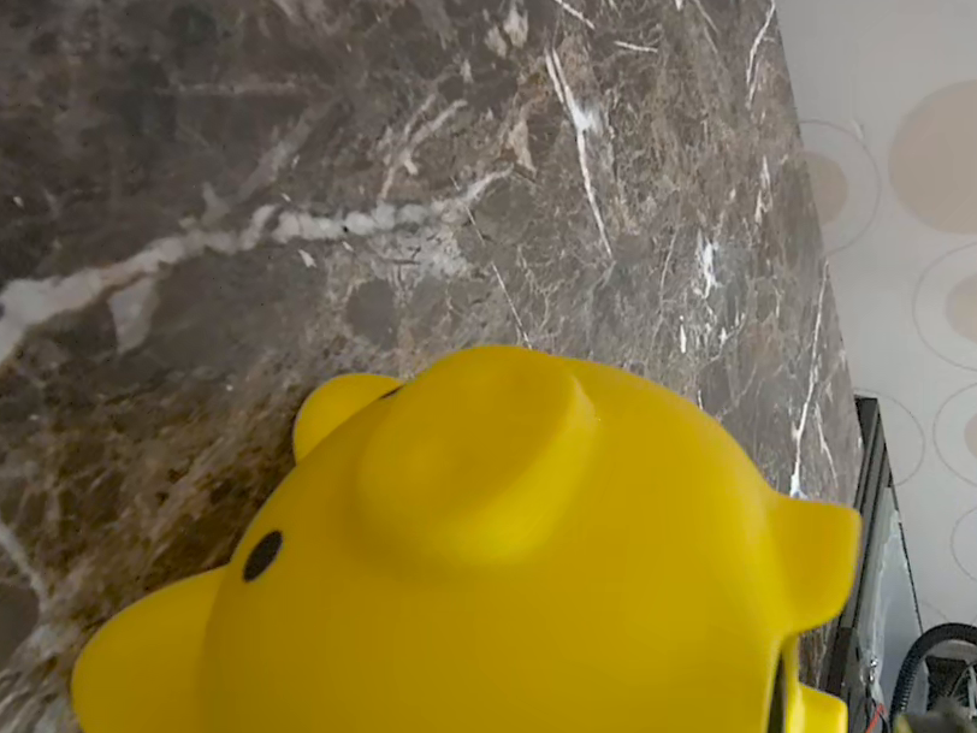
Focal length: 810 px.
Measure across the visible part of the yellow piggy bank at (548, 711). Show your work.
Real span ≈ 13.6 cm
Edge pixels: (74, 682), (843, 730)
Apparent span = sqrt((843 - 74)^2 + (730 - 682)^2) = 770 px
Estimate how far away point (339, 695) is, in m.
0.10
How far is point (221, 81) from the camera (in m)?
0.16
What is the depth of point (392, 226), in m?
0.20
